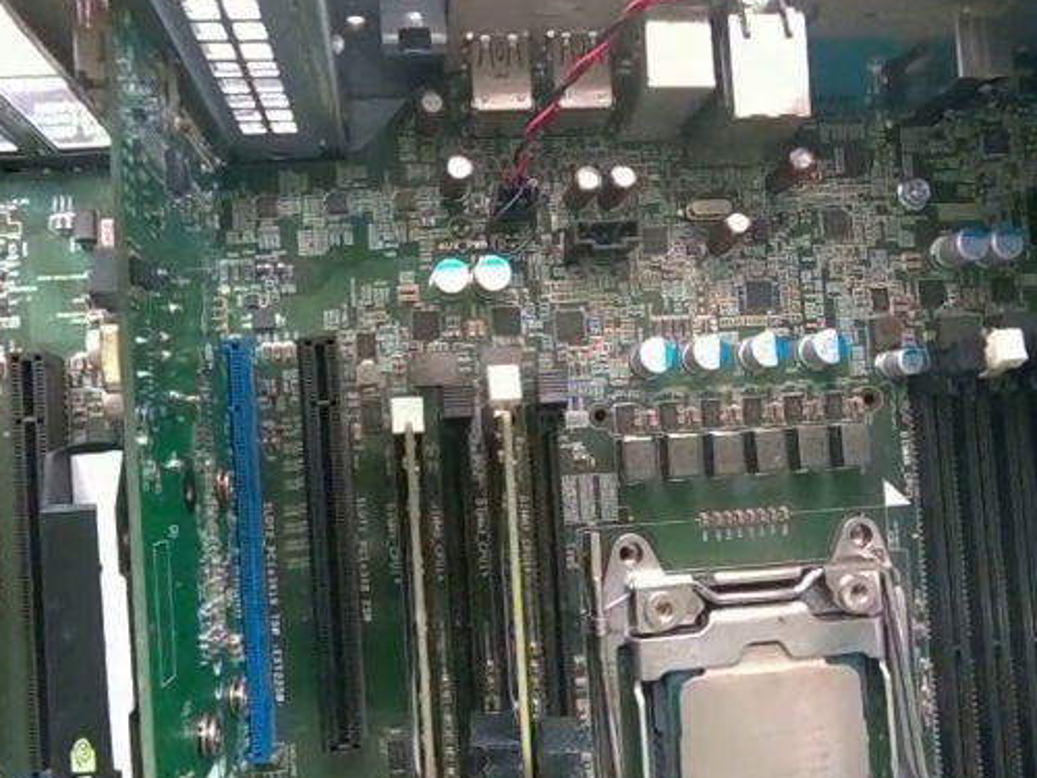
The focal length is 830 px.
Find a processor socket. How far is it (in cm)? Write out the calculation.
Location: (774, 737)
Opposite edges: (681, 742), (868, 738)
Size in the image = √((868 − 681)² + (742 − 738)²) = 187 px
Physical size ≈ 4.4 cm
Distance from the camera = focal length × physical size / size in the image = 830 × 4.4 / 187 = 19.5 cm
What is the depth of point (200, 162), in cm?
15.9
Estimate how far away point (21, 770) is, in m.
0.177
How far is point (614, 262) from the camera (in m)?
0.193
